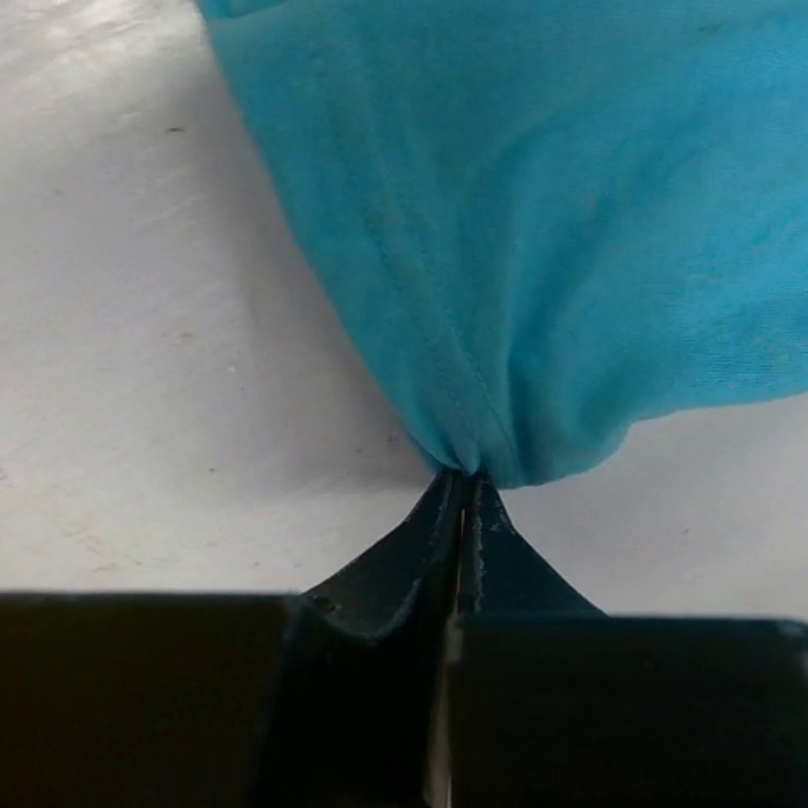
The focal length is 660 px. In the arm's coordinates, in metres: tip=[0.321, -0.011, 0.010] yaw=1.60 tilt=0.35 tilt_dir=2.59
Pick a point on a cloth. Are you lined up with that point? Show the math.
Cloth: pixel (581, 217)
Spot straight below the gripper: (465, 477)
Offset right in the image ≈ 0.023 m
Offset up in the image ≈ 0.058 m
Image right, in the arm's axes = (cos(yaw), sin(yaw)) = (cos(1.60), sin(1.60)) = (-0.029, 1.000)
Image up, in the arm's axes = (-sin(yaw), cos(yaw)) = (-1.000, -0.029)
Move = offset right × image right + offset up × image up = 0.023 × (-0.029, 1.000) + 0.058 × (-1.000, -0.029) = (-0.059, 0.021) m
Target = tip + move = (0.321, -0.011) + (-0.059, 0.021) = (0.262, 0.010) m
Length of the move = √((-0.059)² + 0.021²) = 0.063 m
Lined up (within 0.02 m)? 0.063 ≥ 0.02, so no
